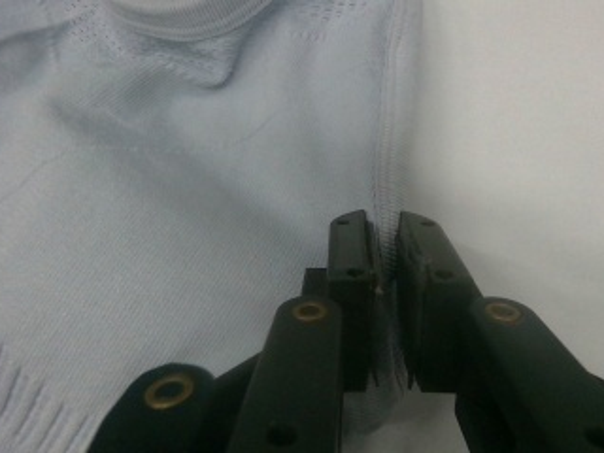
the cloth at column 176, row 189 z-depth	13.4 cm.
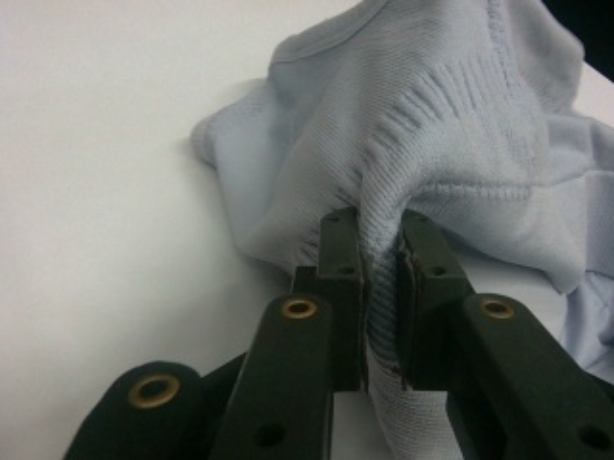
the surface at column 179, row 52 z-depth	27.6 cm.
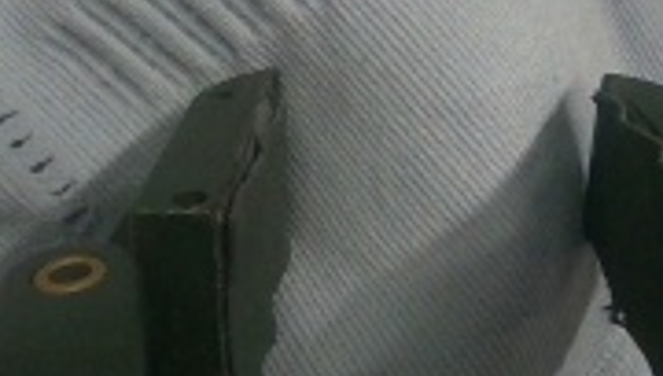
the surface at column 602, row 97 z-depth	9.7 cm.
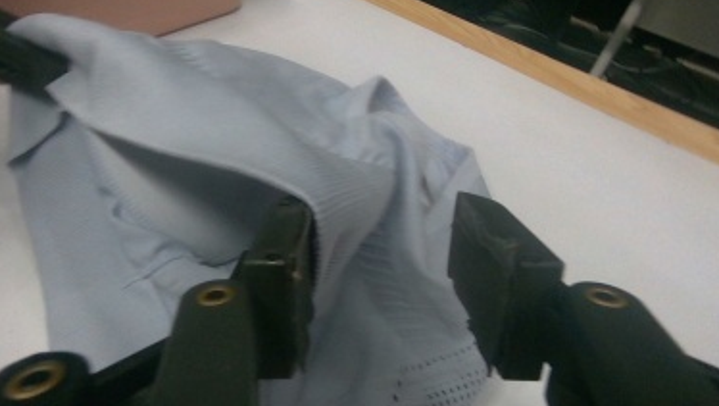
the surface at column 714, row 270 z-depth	27.1 cm.
